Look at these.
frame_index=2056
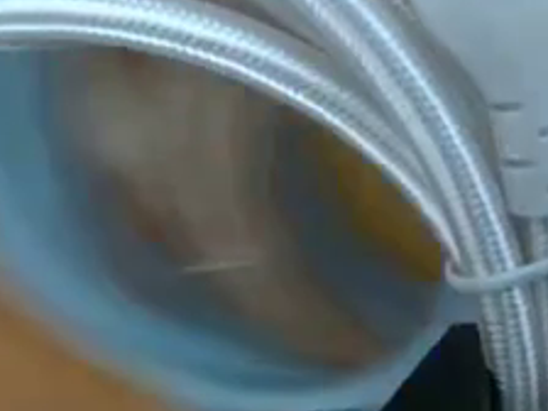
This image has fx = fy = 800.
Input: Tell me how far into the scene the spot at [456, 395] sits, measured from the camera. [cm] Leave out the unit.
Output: 7.8
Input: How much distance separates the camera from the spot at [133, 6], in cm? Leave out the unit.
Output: 10.0
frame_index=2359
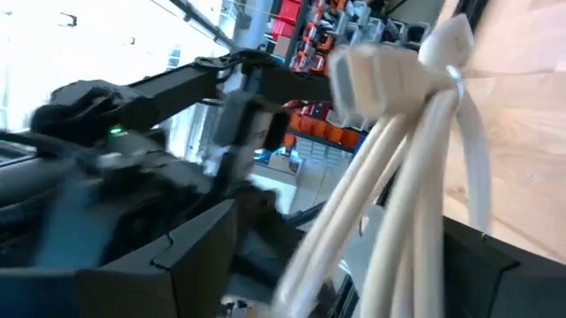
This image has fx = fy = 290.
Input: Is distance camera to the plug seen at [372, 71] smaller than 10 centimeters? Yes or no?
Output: Yes.
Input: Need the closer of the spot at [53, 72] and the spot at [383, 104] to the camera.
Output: spot at [383, 104]
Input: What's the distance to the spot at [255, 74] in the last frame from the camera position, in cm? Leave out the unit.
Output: 39.6
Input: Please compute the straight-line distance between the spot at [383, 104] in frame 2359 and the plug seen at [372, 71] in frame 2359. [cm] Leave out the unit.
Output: 1.0
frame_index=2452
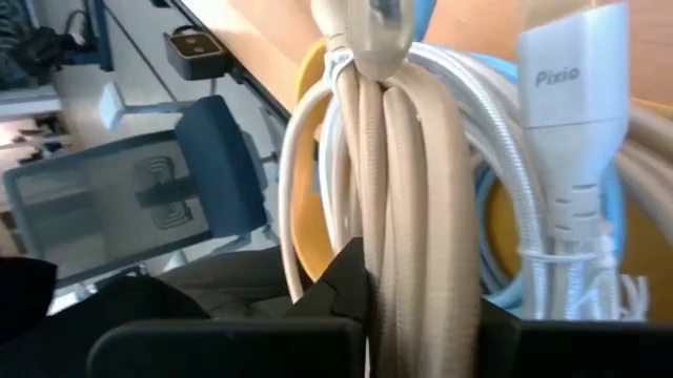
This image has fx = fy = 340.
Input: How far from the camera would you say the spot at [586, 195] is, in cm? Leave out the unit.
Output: 8.6
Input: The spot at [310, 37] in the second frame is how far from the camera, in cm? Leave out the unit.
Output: 208.3
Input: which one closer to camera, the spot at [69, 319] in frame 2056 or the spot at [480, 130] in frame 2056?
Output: spot at [480, 130] in frame 2056
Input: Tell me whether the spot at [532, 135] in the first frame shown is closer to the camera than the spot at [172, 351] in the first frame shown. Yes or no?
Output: Yes.
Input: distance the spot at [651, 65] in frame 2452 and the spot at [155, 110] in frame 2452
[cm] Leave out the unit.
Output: 140.2
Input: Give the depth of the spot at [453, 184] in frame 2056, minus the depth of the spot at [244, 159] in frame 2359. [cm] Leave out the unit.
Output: -8.5
